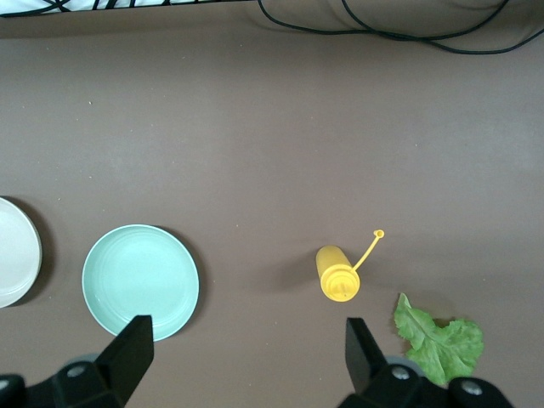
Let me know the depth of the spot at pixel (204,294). approx. 22.0 inches
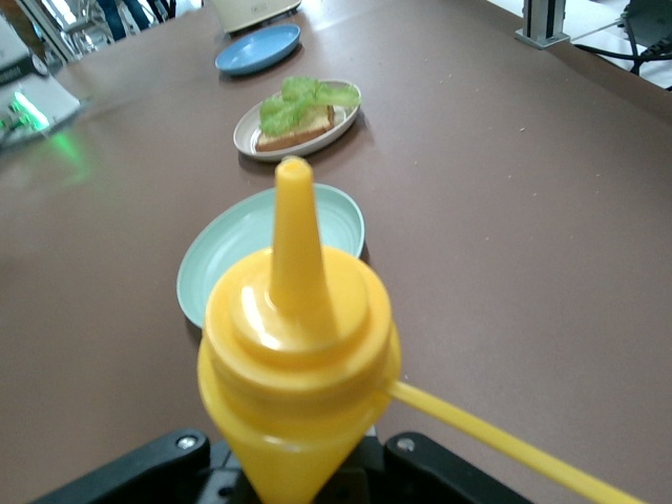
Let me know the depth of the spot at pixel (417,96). approx. 22.9 inches
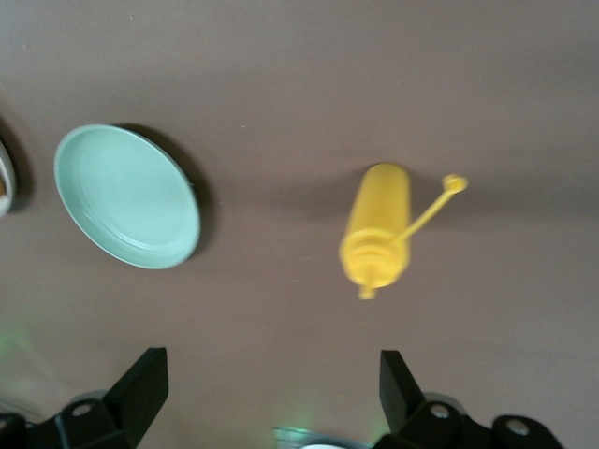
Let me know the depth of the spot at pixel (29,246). approx. 23.1 inches
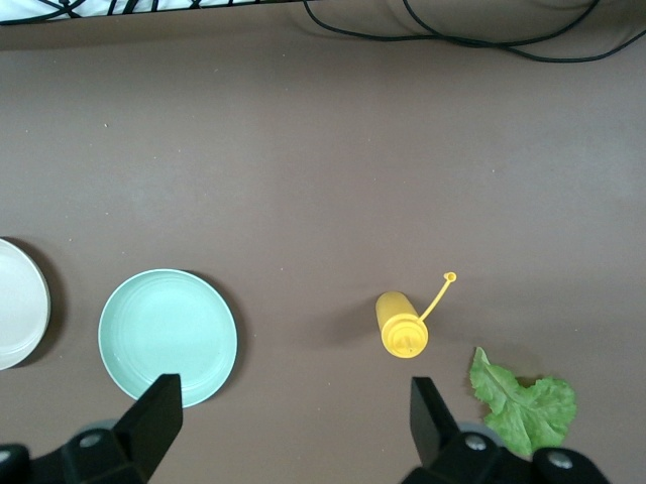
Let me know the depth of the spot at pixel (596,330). approx. 20.8 inches
